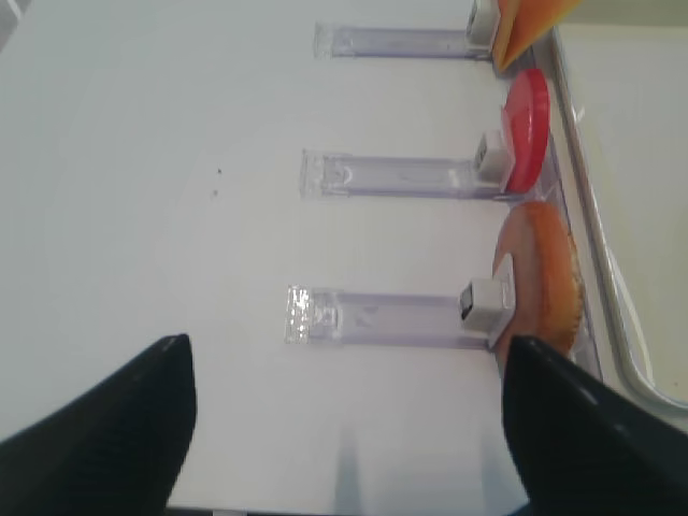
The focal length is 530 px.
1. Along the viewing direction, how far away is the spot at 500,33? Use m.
The camera is 0.427 metres from the spot at 500,33.
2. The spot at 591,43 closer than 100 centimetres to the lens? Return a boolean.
True
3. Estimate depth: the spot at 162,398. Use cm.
10.0 centimetres, roughly.
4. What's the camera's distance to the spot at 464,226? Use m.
About 0.368 metres.
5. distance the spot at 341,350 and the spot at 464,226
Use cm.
That's roughly 12.4 centimetres.
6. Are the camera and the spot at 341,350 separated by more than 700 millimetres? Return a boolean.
False
